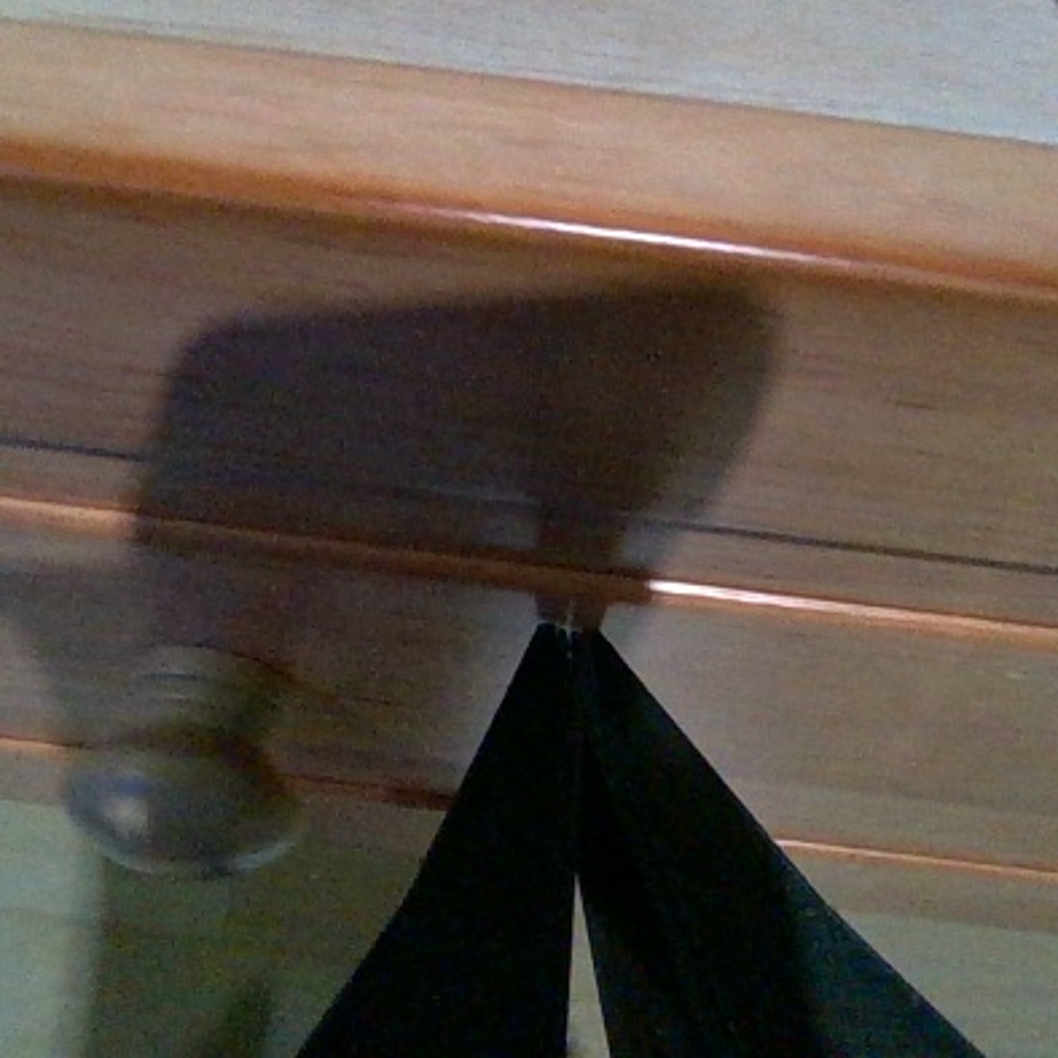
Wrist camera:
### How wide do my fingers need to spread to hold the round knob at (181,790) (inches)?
approximately 0.8 in

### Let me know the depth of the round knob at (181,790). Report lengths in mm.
approximately 102 mm

